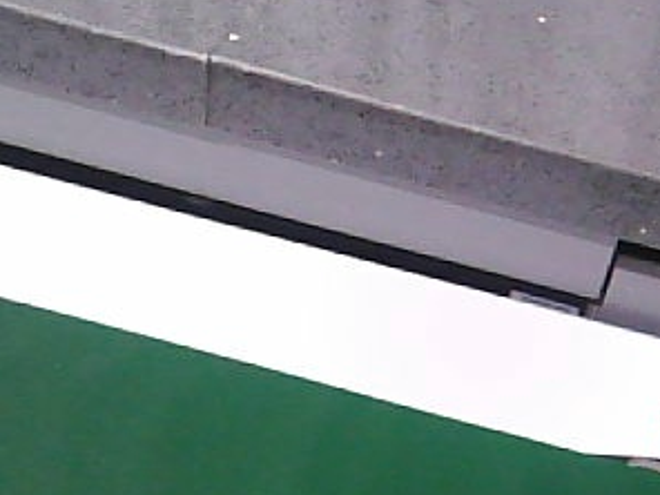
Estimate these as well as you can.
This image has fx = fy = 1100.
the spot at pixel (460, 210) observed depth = 573 millimeters
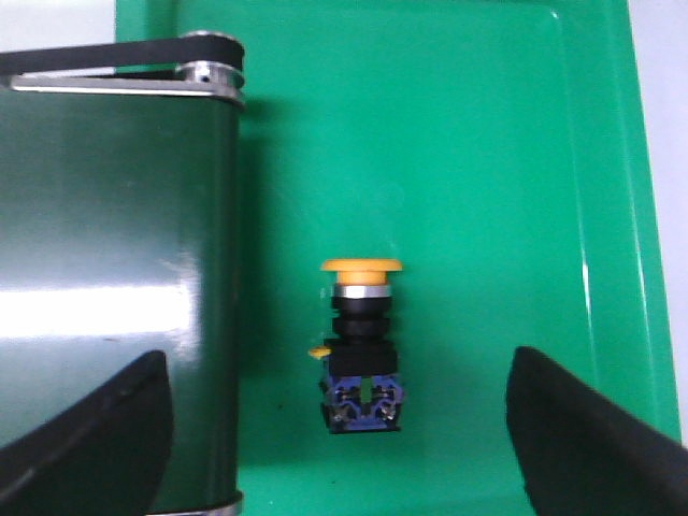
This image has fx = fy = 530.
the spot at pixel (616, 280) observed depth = 285 millimeters
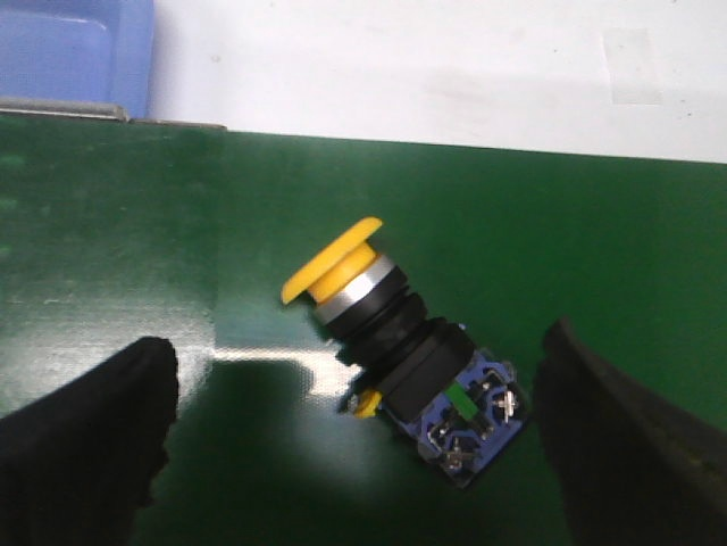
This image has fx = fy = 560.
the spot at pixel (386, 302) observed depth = 172 millimeters
